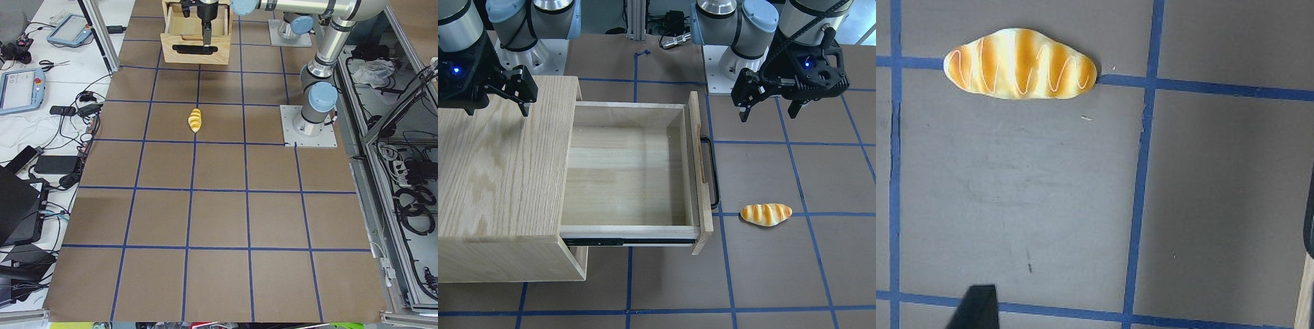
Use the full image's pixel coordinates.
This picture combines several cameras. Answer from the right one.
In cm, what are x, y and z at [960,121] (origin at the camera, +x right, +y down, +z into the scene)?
(-12.7, -4.0, 49.0)

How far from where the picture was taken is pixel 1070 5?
0.467 meters

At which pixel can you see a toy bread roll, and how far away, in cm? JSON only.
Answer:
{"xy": [1021, 66], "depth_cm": 47.3}

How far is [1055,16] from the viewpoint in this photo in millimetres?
470

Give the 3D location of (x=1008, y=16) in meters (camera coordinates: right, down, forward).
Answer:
(-0.078, -0.134, 0.473)

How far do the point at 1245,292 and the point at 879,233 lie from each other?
364mm

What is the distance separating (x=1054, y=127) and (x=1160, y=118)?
99 millimetres

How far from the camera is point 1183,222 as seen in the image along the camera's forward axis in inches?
19.32

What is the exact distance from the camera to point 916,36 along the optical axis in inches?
18.88

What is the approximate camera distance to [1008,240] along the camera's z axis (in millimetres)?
505

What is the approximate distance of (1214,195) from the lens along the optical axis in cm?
48.5

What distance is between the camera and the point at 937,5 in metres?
0.475

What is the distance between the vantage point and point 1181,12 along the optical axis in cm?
46.0

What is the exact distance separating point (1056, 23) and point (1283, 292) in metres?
0.336

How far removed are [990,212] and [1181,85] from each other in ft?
0.715
